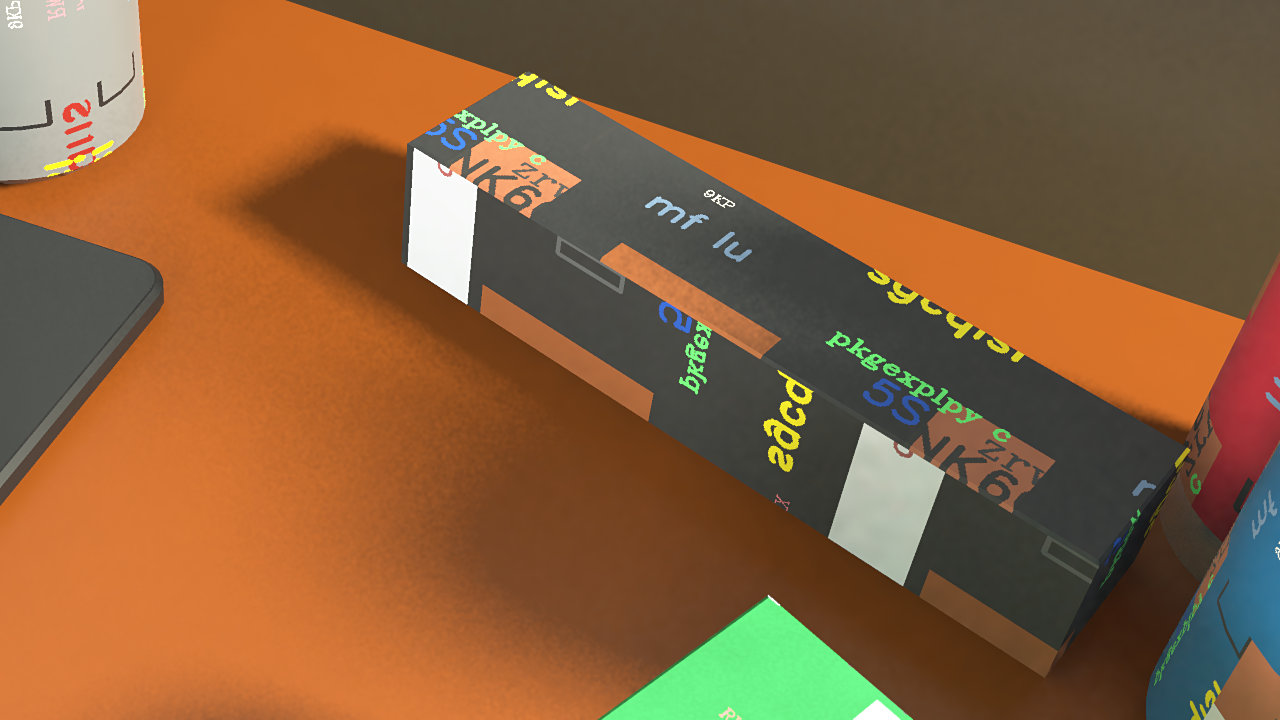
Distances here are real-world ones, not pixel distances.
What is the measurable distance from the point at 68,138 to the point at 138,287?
0.053m

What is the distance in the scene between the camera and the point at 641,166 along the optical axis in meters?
0.444

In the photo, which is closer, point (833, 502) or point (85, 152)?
point (833, 502)

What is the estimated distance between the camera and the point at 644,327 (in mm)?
418

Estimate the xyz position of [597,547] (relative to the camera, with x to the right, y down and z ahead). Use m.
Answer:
(-0.010, 0.043, 0.405)

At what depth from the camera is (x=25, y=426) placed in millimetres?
398

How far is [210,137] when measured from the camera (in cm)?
49.5

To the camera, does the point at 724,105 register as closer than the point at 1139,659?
No

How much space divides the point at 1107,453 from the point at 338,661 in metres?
0.174

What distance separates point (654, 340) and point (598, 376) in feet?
0.085

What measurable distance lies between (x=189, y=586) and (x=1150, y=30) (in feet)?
1.241

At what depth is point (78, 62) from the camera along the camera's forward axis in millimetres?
448

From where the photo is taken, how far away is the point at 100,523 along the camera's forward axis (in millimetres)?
391

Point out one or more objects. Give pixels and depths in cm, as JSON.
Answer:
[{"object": "box", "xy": [790, 365], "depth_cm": 39.8}]

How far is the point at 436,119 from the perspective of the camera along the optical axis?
0.514m

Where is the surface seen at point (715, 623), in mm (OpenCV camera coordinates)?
(17, 59, 394)

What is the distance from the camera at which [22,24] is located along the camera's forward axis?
0.431 m

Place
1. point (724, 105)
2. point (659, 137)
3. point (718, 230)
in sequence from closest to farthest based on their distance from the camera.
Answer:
point (718, 230) < point (659, 137) < point (724, 105)
